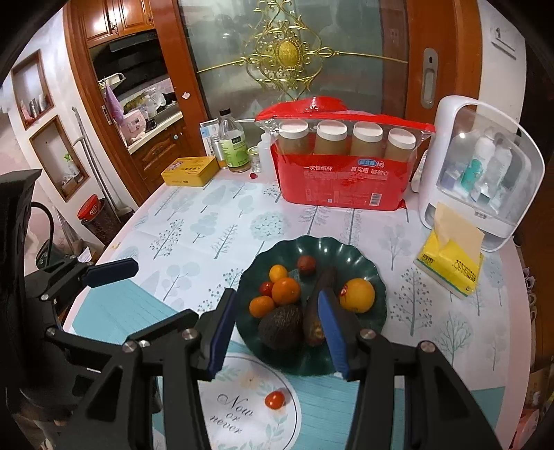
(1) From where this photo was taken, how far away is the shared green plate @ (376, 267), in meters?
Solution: ~0.358 m
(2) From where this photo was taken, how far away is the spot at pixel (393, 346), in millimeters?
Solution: ~71 mm
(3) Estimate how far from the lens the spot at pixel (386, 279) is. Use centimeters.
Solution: ~33.9 cm
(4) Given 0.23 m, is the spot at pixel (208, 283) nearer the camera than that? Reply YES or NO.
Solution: NO
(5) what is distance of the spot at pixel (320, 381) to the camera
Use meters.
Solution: ~0.252 m
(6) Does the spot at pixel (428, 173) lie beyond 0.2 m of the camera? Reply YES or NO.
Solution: YES
